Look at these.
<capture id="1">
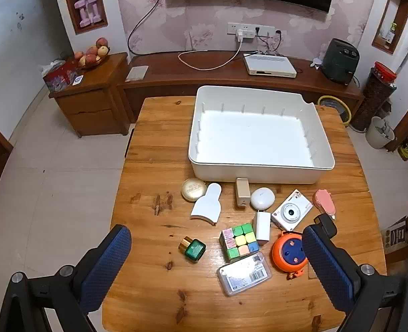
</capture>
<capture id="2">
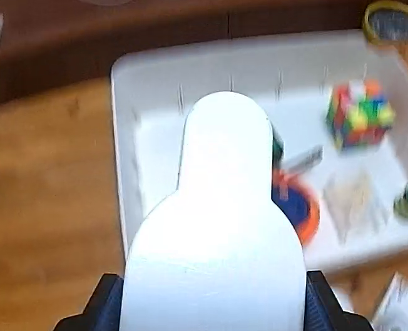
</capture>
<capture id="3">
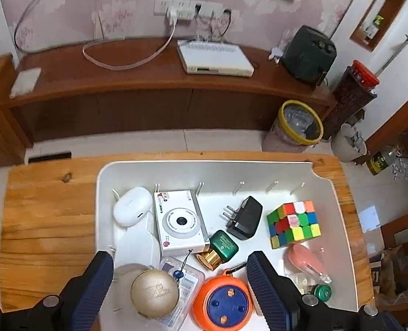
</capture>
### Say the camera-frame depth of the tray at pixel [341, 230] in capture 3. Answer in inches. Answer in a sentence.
Seen from the camera, the tray at pixel [341, 230] in capture 3 lies at a depth of 10.5 inches.

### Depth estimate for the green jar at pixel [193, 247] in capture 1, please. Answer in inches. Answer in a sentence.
The camera is separated from the green jar at pixel [193, 247] in capture 1 by 13.3 inches.

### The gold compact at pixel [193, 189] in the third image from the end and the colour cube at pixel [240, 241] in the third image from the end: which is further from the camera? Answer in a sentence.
As for the gold compact at pixel [193, 189] in the third image from the end and the colour cube at pixel [240, 241] in the third image from the end, the farther away is the gold compact.

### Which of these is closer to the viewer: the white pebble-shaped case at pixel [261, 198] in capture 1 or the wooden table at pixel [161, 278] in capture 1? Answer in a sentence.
Of the white pebble-shaped case at pixel [261, 198] in capture 1 and the wooden table at pixel [161, 278] in capture 1, the camera is closer to the wooden table.

